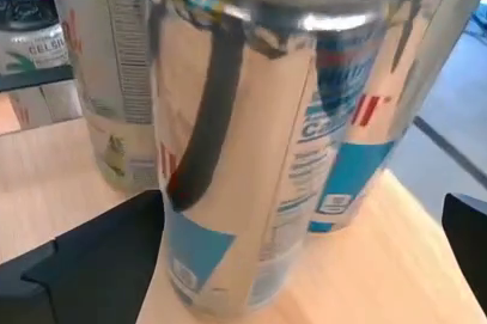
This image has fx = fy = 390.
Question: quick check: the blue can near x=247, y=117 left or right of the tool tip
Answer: Left.

